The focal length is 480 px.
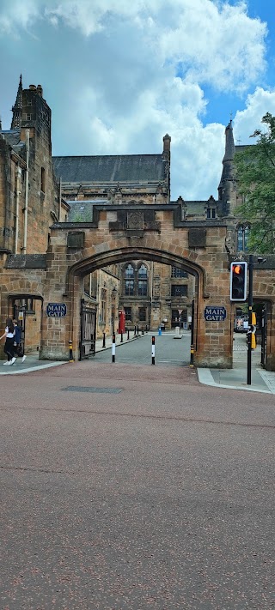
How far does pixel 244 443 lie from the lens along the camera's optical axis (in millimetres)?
6359

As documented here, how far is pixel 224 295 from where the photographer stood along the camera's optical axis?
59.6ft

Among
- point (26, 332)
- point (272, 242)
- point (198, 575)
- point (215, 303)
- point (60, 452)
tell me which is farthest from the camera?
point (272, 242)

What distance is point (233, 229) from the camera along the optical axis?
224ft

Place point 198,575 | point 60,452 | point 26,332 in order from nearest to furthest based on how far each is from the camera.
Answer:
point 198,575 → point 60,452 → point 26,332

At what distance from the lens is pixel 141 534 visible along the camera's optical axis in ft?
11.5

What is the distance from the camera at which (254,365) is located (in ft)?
66.3

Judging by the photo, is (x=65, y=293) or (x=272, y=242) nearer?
(x=65, y=293)

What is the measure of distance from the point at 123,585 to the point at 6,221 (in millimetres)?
20850

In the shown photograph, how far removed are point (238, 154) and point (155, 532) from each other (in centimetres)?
2894

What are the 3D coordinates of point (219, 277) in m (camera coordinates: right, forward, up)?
(3.15, 18.23, 1.05)

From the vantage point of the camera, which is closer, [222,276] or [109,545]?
[109,545]

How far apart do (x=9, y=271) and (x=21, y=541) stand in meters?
16.8

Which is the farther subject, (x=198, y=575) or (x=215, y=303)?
(x=215, y=303)

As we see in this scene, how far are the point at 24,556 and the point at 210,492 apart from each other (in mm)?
1952

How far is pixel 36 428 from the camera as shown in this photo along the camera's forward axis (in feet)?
22.5

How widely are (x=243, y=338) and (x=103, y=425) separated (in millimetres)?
39042

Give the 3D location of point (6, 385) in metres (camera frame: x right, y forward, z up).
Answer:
(-3.20, 11.60, -1.97)

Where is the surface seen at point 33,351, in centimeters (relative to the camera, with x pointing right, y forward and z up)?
(-547, 2492, -243)

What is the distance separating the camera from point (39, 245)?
26.7 metres

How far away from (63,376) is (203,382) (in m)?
4.08

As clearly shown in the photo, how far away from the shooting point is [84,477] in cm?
478

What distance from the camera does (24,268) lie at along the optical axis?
1920 centimetres
